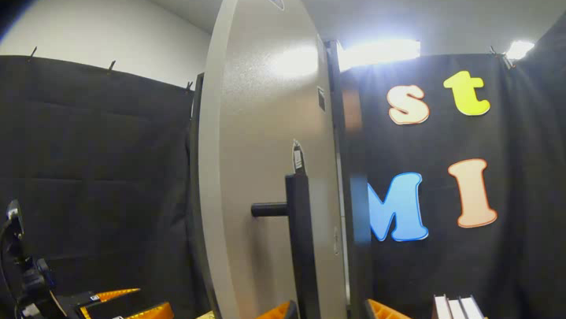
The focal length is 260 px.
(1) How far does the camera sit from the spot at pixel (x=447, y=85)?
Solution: About 89.8cm
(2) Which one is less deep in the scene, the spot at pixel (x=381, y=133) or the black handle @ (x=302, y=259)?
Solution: The black handle @ (x=302, y=259)
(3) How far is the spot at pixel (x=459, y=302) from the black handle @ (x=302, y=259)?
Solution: About 57.9cm
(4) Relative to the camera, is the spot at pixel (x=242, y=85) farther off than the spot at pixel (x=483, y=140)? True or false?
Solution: False
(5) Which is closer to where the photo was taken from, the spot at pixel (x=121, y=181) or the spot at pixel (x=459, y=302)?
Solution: The spot at pixel (x=459, y=302)
